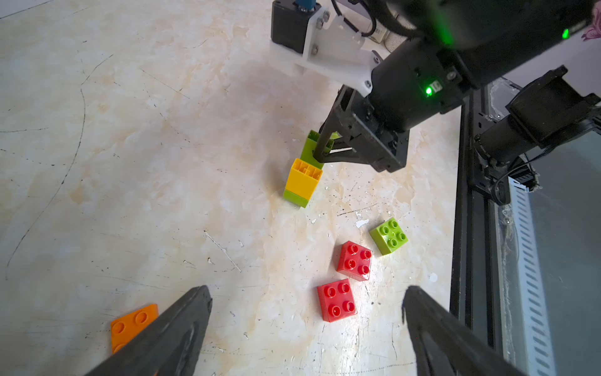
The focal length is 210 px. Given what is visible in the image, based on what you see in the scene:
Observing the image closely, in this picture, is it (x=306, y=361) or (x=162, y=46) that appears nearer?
(x=306, y=361)

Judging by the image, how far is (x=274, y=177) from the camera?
281mm

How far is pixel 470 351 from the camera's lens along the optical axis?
6.1 cm

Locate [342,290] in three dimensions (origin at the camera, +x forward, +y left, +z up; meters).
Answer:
(0.214, -0.041, -0.106)

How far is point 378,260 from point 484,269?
16.1 cm

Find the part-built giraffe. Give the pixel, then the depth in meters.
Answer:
[304, 182], 0.227 meters

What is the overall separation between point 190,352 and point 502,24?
7.25 inches

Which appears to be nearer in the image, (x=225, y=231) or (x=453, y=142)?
(x=225, y=231)

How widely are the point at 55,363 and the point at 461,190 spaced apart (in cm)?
50.6

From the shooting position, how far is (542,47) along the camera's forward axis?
107 mm

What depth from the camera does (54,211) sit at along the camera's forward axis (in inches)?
8.19

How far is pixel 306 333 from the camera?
211mm

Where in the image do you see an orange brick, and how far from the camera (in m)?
(130, 321), 0.178 m

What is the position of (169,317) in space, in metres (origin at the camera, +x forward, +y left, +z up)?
(0.073, 0.047, -0.045)

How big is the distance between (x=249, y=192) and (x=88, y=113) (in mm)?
220

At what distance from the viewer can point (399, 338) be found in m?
0.228

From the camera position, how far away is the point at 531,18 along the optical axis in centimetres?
10.2

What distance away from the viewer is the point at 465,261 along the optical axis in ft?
0.949

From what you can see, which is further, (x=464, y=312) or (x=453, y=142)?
(x=453, y=142)
